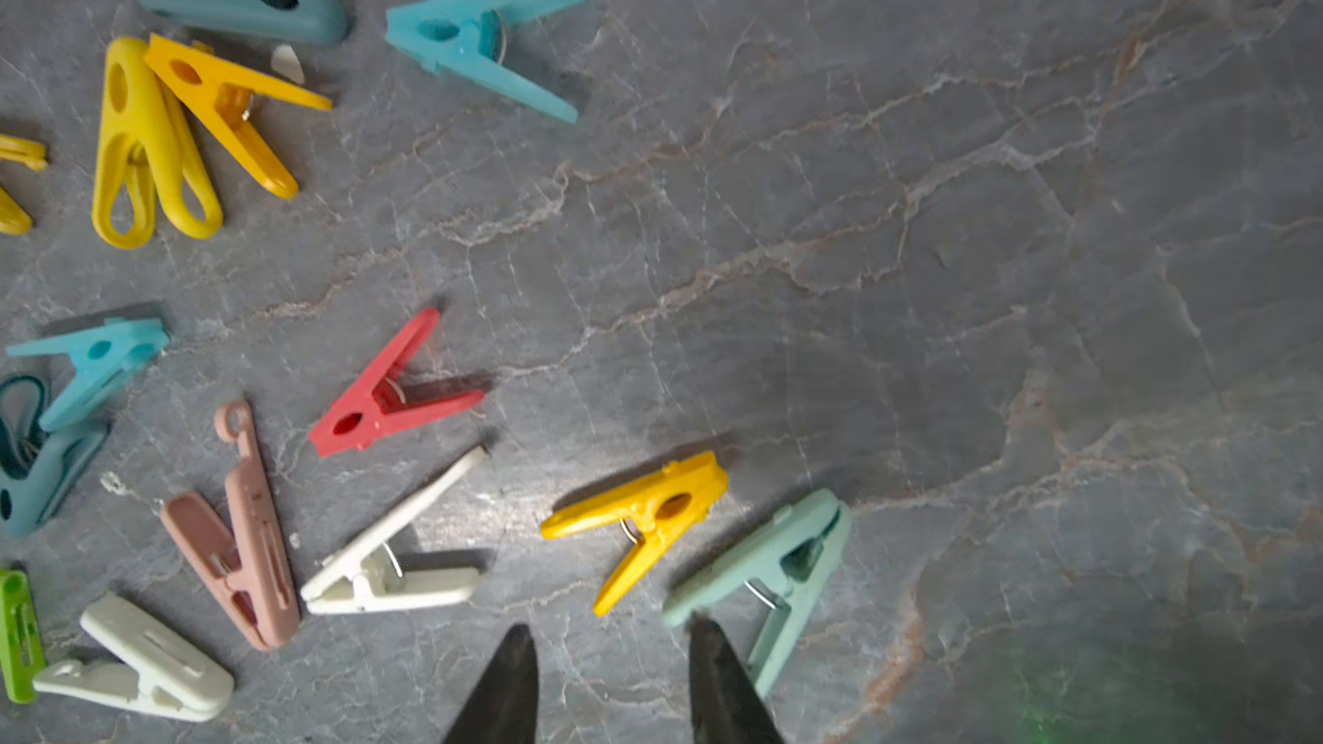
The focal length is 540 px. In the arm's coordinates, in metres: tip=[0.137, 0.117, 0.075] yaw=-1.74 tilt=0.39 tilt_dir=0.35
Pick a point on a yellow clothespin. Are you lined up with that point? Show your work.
Yellow clothespin: at (669, 500)
Where the gripper would land: (646, 520)
Offset right in the picture ~ 0.006 m
Offset up in the picture ~ 0.003 m
Picture right, in the arm's axes = (cos(yaw), sin(yaw)) = (cos(-1.74), sin(-1.74)) = (-0.168, -0.986)
Picture up, in the arm's axes = (-sin(yaw), cos(yaw)) = (0.986, -0.168)
Move = offset right * picture right + offset up * picture up = 0.006 * (-0.168, -0.986) + 0.003 * (0.986, -0.168) = (0.002, -0.006) m
New position = tip + move = (0.137, 0.117) + (0.002, -0.006) = (0.139, 0.111) m
Length of the move = sqrt(0.002**2 + (-0.006)**2) = 0.006 m
Lined up (within 0.02 m)? 0.006 < 0.02, so yes
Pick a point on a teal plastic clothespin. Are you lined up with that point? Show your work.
Teal plastic clothespin: at (274, 2)
Where the gripper would land: (646, 520)
Offset right in the picture ~ -0.108 m
Offset up in the picture ~ 0.134 m
Picture right, in the arm's axes = (cos(yaw), sin(yaw)) = (cos(-1.74), sin(-1.74)) = (-0.168, -0.986)
Picture up, in the arm's axes = (-sin(yaw), cos(yaw)) = (0.986, -0.168)
Move = offset right * picture right + offset up * picture up = -0.108 * (-0.168, -0.986) + 0.134 * (0.986, -0.168) = (0.150, 0.084) m
New position = tip + move = (0.137, 0.117) + (0.150, 0.084) = (0.287, 0.201) m
Length of the move = sqrt(0.150**2 + 0.084**2) = 0.172 m
Lined up (within 0.02 m)? 0.172 >= 0.02, so no
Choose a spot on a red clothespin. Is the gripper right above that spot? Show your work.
Red clothespin: at (370, 413)
Where the gripper would land: (646, 520)
Offset right in the picture ~ -0.083 m
Offset up in the picture ~ 0.024 m
Picture right, in the arm's axes = (cos(yaw), sin(yaw)) = (cos(-1.74), sin(-1.74)) = (-0.168, -0.986)
Picture up, in the arm's axes = (-sin(yaw), cos(yaw)) = (0.986, -0.168)
Move = offset right * picture right + offset up * picture up = -0.083 * (-0.168, -0.986) + 0.024 * (0.986, -0.168) = (0.038, 0.078) m
New position = tip + move = (0.137, 0.117) + (0.038, 0.078) = (0.175, 0.195) m
Length of the move = sqrt(0.038**2 + 0.078**2) = 0.087 m
Lined up (within 0.02 m)? 0.087 >= 0.02, so no
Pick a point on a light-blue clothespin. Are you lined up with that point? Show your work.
Light-blue clothespin: at (450, 30)
Where the gripper would land: (646, 520)
Offset right in the picture ~ -0.057 m
Offset up in the picture ~ 0.125 m
Picture right, in the arm's axes = (cos(yaw), sin(yaw)) = (cos(-1.74), sin(-1.74)) = (-0.168, -0.986)
Picture up, in the arm's axes = (-sin(yaw), cos(yaw)) = (0.986, -0.168)
Move = offset right * picture right + offset up * picture up = -0.057 * (-0.168, -0.986) + 0.125 * (0.986, -0.168) = (0.133, 0.035) m
New position = tip + move = (0.137, 0.117) + (0.133, 0.035) = (0.270, 0.152) m
Length of the move = sqrt(0.133**2 + 0.035**2) = 0.138 m
Lined up (within 0.02 m)? 0.138 >= 0.02, so no
